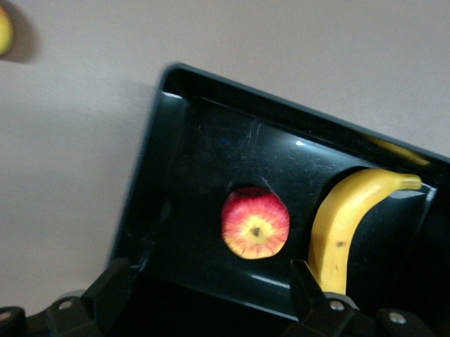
Question: Is it accurate to tell a viewer of this photo that the banana at pixel 358,192 sits on the right side of the red-and-yellow apple at pixel 255,214?
Options: no | yes
Answer: yes

Question: After the banana at pixel 358,192 and the red-and-yellow apple at pixel 255,214 trade places, the red-and-yellow apple at pixel 255,214 ends up on which side of where it started in the image, right or left?
Options: left | right
Answer: right

